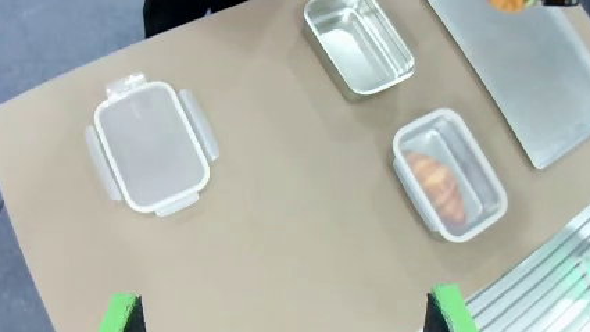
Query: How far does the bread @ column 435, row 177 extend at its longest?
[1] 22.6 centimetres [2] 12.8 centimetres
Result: [2]
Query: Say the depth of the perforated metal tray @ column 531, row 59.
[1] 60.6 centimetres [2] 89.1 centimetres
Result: [2]
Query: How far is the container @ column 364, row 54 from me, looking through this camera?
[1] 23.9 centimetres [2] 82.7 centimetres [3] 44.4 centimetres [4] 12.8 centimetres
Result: [2]
